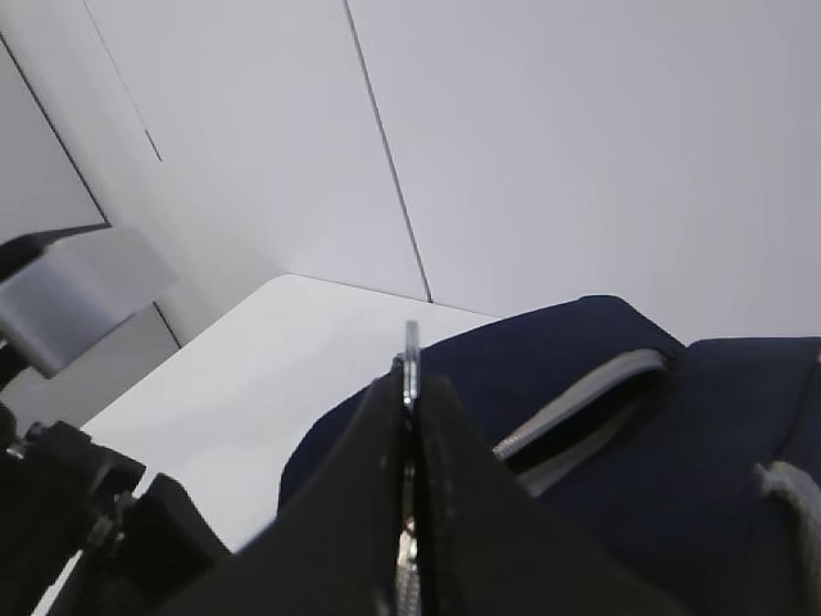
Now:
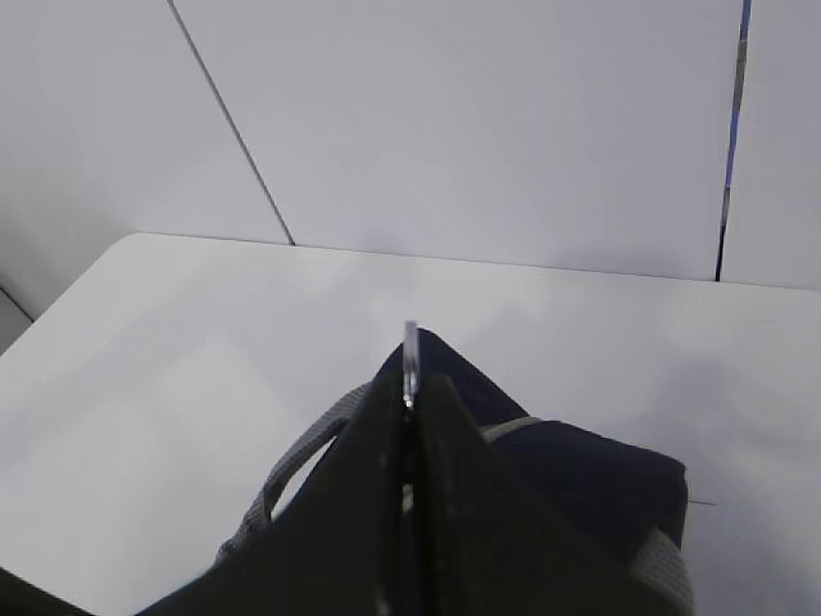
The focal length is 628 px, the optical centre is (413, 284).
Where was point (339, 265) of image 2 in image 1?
[473, 325]
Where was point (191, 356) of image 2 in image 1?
[325, 392]
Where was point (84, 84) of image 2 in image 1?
[271, 139]
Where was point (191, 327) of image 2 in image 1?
[328, 366]
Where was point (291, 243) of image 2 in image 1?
[429, 300]
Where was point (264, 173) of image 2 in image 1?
[415, 231]
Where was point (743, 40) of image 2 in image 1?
out of view
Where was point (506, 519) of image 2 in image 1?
on the gripper
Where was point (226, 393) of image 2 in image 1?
hidden
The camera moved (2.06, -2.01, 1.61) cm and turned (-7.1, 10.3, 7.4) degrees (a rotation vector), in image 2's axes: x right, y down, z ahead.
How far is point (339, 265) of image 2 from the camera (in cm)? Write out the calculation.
In image 1: (473, 325)
Lens distortion: small
Without the rotation = (473, 325) rotated by (7.1, -10.3, -7.4) degrees = (360, 246)
Shift in x = 360 − 339 = 21 px
Pixels from centre = 360 − 413 = -53 px
Depth = (focal length × move right − pixels from centre × move ahead) ÷ shift = (628 × 2.06 − (-53) × 1.61) ÷ 21 = (1293.68 − (-85.33)) ÷ 21 = 1379.01 ÷ 21 = 65.7 cm
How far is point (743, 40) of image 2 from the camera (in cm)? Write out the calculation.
In image 1: out of view, so can't triangulate
Depth by eye ≈ 37.4 cm
